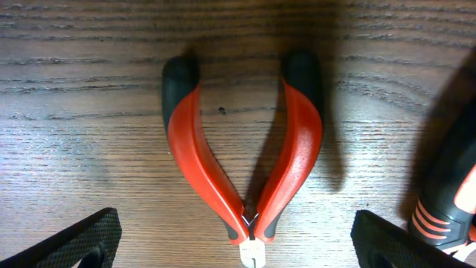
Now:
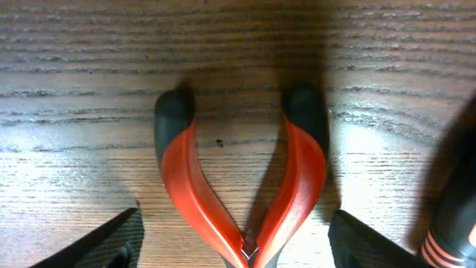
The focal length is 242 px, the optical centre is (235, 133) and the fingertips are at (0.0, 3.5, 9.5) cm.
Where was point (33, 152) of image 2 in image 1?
[46, 120]
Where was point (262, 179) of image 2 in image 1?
[262, 147]
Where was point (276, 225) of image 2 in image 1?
[275, 190]
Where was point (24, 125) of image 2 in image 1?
[38, 93]
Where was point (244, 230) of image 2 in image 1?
[245, 199]
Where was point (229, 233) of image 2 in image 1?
[231, 200]
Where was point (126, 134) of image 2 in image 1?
[134, 102]
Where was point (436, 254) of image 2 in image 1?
[426, 221]
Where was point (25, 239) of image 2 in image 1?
[38, 207]
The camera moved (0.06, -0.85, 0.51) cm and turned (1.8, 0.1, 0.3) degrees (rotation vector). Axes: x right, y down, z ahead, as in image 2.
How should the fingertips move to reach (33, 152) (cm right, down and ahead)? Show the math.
In image 1: (46, 120)
Lens distortion: small
Corrected for the turn = (46, 120) rotated by (-1.8, -0.1, -0.3) degrees = (45, 129)
Shift in y = 129 − 152 = -23 px
Pixels from centre = 129 − 133 = -4 px
Depth = (focal length × move down − pixels from centre × move ahead) ÷ shift = (242 × (-0.85) − (-4) × 0.51) ÷ (-23) = (-205.7 − (-2.04)) ÷ (-23) = -203.66 ÷ (-23) = 8.9 cm
Right of the camera = (x − centre x) × depth ÷ focal length = (33 − 235) × 8.9 ÷ 242 = -7.4 cm
Down from the camera = (y − centre y) × depth ÷ focal length = (152 − 133) × 8.9 ÷ 242 = 0.7 cm
From the fingertips = (right, down, depth) − fingertips = (-7.4, 0.7, 8.9) − (0.0, 3.5, 9.5) = (-7.4, -2.8, -0.6) cm
Would closing now pinch that exact spot? no
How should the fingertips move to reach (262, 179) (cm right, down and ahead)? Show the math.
In image 1: (262, 147)
Lens distortion: small
Corrected for the turn = (262, 147) rotated by (-1.8, -0.1, -0.3) degrees = (262, 155)
Shift in y = 155 − 179 = -24 px
Pixels from centre = 155 − 133 = 22 px
Depth = (focal length × move down − pixels from centre × move ahead) ÷ shift = (242 × (-0.85) − 22 × 0.51) ÷ (-24) = (-205.7 − 11.22) ÷ (-24) = -216.92 ÷ (-24) = 9.0 cm
Right of the camera = (x − centre x) × depth ÷ focal length = (262 − 235) × 9.0 ÷ 242 = 1.0 cm
Down from the camera = (y − centre y) × depth ÷ focal length = (179 − 133) × 9.0 ÷ 242 = 1.7 cm
From the fingertips = (right, down, depth) − fingertips = (1.0, 1.7, 9.0) − (0.0, 3.5, 9.5) = (1.0, -1.8, -0.5) cm
Would closing now pinch that exact spot? maybe
